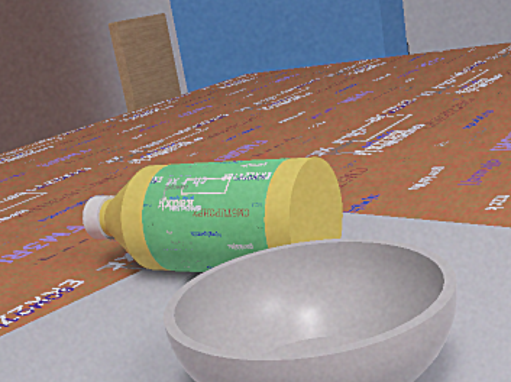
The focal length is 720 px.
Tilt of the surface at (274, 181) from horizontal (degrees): 35
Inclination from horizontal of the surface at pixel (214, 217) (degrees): 71
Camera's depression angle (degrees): 14
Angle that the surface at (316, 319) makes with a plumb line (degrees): 47
